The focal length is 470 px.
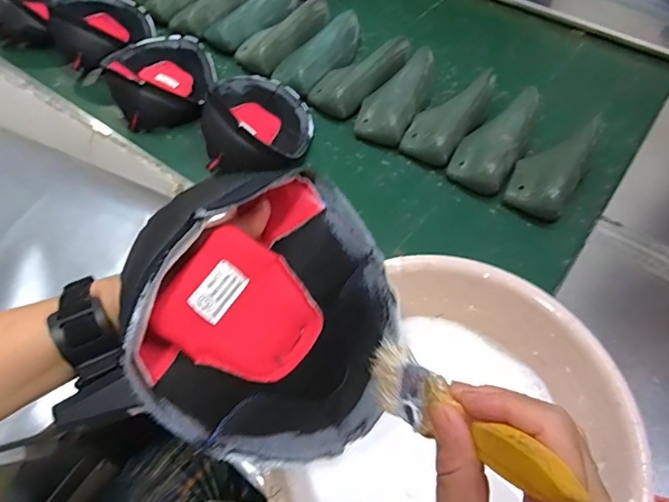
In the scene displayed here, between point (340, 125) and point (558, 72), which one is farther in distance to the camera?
point (558, 72)

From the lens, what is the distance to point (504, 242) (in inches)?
27.11

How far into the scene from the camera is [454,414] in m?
0.218

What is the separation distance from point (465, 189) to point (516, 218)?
0.292 feet

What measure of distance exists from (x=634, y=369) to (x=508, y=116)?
41.5 cm

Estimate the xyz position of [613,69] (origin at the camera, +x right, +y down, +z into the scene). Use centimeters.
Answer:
(54.6, -35.6, 92.8)

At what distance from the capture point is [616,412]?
1.311ft

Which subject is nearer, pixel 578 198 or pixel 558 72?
pixel 578 198

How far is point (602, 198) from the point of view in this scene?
0.726 m

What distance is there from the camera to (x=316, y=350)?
34.5 centimetres

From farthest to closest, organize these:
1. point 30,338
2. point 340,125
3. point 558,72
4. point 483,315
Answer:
point 558,72 > point 340,125 > point 483,315 > point 30,338

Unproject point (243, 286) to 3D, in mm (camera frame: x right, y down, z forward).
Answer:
(-58, 23, 301)

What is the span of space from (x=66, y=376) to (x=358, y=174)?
539mm

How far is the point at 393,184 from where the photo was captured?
0.760 m

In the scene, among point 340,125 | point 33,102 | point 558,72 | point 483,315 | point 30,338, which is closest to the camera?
point 30,338

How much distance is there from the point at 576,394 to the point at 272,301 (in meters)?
0.308

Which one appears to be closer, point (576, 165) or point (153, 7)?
point (576, 165)

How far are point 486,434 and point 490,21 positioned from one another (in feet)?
3.375

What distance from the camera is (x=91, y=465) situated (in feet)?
1.625

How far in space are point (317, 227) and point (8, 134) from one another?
660 millimetres

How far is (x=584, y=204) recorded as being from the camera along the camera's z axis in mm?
726

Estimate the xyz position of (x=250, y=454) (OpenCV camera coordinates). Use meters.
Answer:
(-0.054, 0.131, 0.305)

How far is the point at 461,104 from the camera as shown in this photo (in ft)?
2.539
